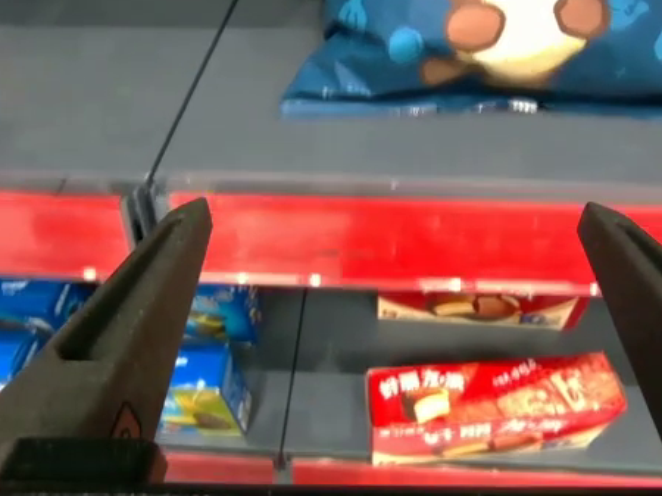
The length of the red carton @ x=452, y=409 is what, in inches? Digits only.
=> 9.7
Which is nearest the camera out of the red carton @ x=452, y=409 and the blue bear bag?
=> blue bear bag
